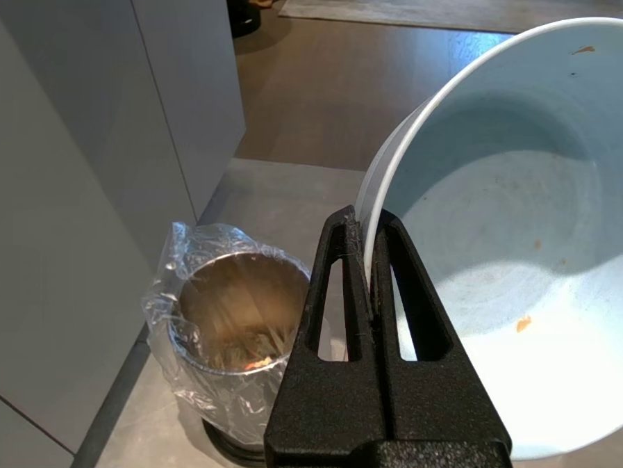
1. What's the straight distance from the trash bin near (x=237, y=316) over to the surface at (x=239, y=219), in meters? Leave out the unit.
0.417
